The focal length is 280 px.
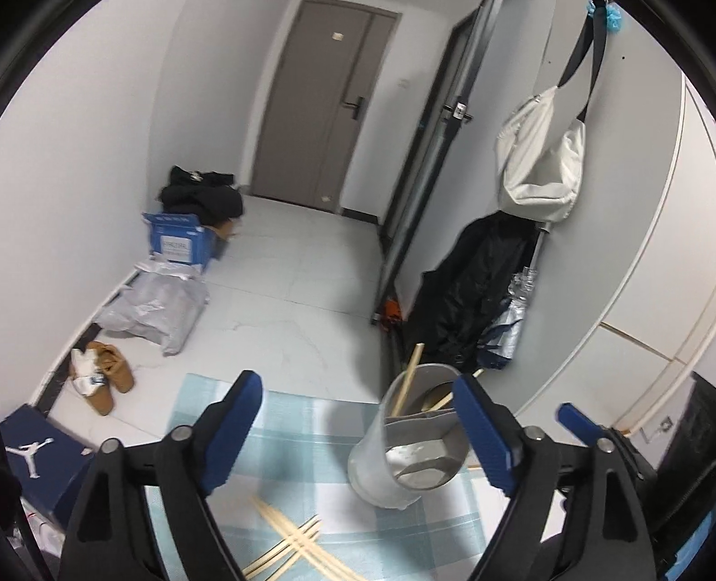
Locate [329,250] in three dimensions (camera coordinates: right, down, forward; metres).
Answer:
(-0.183, -0.265, 1.818)

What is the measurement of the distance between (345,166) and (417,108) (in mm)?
825

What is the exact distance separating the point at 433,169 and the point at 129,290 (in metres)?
1.203

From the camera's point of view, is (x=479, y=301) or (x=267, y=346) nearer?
(x=479, y=301)

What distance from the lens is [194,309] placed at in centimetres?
92.1

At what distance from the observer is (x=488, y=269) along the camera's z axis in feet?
1.667

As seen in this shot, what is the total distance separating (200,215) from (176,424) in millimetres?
987

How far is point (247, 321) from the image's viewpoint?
1072mm

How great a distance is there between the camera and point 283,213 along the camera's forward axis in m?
2.167

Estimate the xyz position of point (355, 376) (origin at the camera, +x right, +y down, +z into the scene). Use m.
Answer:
(-0.008, 0.321, 1.006)

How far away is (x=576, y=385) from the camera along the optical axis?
43.0cm

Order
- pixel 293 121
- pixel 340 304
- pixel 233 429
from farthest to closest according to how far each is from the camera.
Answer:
pixel 293 121 > pixel 340 304 > pixel 233 429

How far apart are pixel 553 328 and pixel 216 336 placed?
1.050 metres

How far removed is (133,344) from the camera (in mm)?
762

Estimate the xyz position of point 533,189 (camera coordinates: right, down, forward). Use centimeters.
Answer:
(32.1, -18.9, 41.5)

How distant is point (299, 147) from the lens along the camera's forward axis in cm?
216.4

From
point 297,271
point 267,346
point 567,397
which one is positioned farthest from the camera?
point 297,271

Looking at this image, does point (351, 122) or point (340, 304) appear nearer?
point (340, 304)

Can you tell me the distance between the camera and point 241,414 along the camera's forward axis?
0.088 m

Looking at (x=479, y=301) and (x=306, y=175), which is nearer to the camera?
(x=479, y=301)

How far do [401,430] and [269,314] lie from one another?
98.6cm

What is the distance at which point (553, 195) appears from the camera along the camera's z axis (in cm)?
39.1

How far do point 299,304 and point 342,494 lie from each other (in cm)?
102.9
